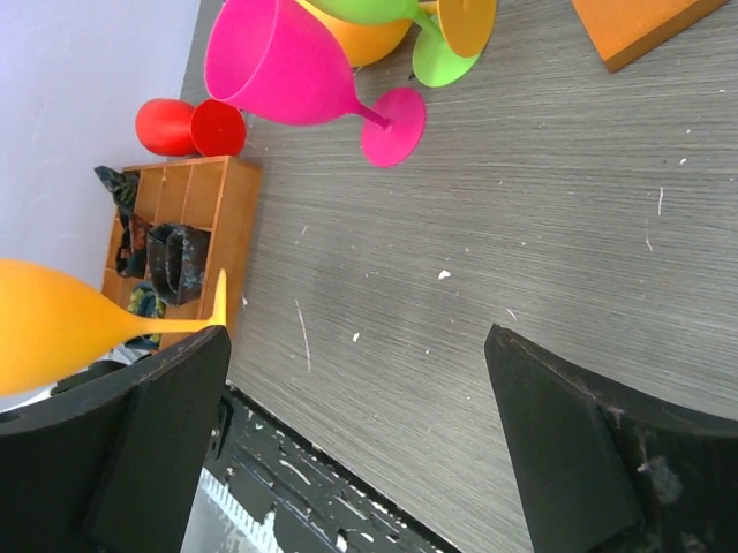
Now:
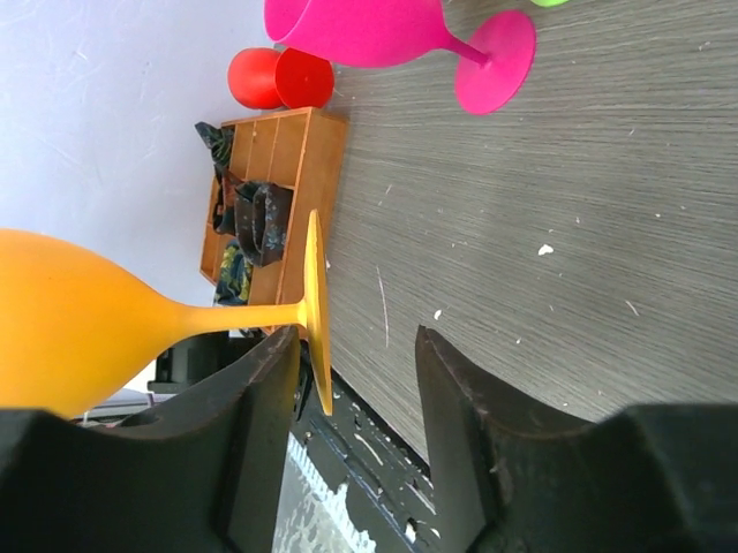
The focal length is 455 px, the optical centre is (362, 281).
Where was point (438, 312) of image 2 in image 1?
[356, 335]
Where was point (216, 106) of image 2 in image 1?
[119, 151]
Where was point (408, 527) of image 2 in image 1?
[339, 537]
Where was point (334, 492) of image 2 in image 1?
[261, 523]
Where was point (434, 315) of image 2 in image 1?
[352, 337]
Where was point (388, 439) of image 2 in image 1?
[314, 458]
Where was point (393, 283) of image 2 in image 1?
[313, 313]
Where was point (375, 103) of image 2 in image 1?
[288, 154]
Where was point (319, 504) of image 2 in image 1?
[245, 539]
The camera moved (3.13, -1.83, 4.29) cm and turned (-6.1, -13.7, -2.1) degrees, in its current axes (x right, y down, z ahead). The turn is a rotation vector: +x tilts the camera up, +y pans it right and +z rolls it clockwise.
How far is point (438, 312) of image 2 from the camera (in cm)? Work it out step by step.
Match in image 1: (356, 335)
Lens distortion: small
Corrected for the turn = (356, 335) rotated by (6.1, 13.7, 2.1) degrees = (465, 289)
Parallax in x = 465 - 438 = 27 px
Pixels from centre = 465 - 362 = 103 px
Depth = (focal length · move right - pixels from centre · move ahead) / parallax = (455 · 3.13 - 103 · 4.29) / 27 = (1424.15 - 441.87) / 27 = 982.28 / 27 = 36.4 cm
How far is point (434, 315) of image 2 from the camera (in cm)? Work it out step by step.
Match in image 1: (352, 337)
Lens distortion: small
Corrected for the turn = (352, 337) rotated by (6.1, 13.7, 2.1) degrees = (461, 290)
Parallax in x = 461 - 434 = 27 px
Pixels from centre = 461 - 362 = 99 px
Depth = (focal length · move right - pixels from centre · move ahead) / parallax = (455 · 3.13 - 99 · 4.29) / 27 = (1424.15 - 424.71) / 27 = 999.44 / 27 = 37.0 cm
